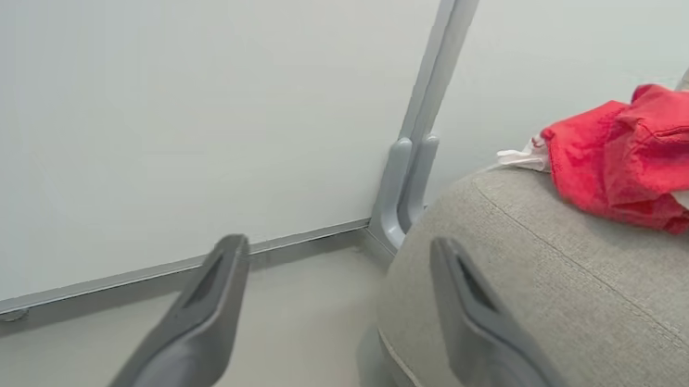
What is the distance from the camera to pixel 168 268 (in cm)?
61.8

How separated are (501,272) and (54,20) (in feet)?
1.49

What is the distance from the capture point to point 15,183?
441 mm

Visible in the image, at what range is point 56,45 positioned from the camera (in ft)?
1.32

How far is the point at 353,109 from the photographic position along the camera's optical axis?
0.66 meters

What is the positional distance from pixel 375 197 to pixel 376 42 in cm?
27.9

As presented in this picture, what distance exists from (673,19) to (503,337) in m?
1.30

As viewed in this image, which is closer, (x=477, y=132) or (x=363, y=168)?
(x=363, y=168)

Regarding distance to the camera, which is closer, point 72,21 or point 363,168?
point 72,21

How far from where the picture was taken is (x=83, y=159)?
1.548ft

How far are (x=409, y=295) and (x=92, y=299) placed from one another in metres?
0.45

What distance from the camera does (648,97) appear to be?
16.34 inches

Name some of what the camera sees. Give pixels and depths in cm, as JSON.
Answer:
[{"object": "seat", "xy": [660, 352], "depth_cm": 31.7}, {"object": "clothing", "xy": [686, 153], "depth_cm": 34.9}, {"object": "pale wall", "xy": [11, 92], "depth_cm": 39.9}]

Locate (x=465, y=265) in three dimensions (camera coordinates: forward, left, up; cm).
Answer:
(9.5, -2.6, -1.5)

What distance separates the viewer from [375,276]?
80.7 centimetres

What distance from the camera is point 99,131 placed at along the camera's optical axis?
18.36 inches

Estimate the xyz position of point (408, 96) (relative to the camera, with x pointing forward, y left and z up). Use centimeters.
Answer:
(71.5, -10.0, 14.9)
